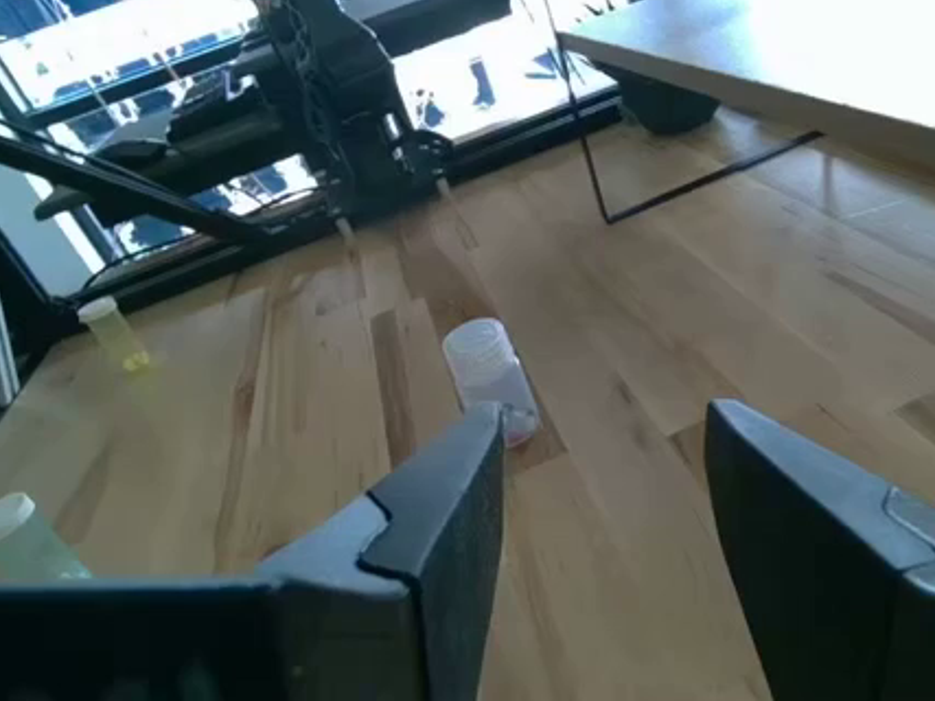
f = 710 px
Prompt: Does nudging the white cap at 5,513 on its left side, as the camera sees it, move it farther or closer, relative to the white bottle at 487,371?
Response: closer

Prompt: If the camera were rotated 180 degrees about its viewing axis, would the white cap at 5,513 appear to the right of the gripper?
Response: yes

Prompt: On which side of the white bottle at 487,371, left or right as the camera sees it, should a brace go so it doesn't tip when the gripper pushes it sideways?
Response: left

